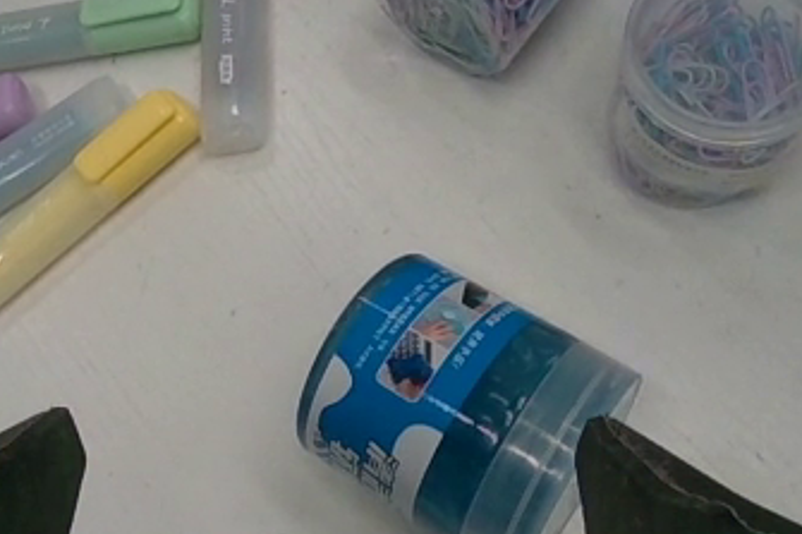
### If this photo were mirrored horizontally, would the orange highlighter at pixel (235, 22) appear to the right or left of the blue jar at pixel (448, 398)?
right

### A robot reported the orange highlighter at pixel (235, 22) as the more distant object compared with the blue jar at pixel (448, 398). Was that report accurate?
yes

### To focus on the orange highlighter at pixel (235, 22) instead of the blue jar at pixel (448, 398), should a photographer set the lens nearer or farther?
farther

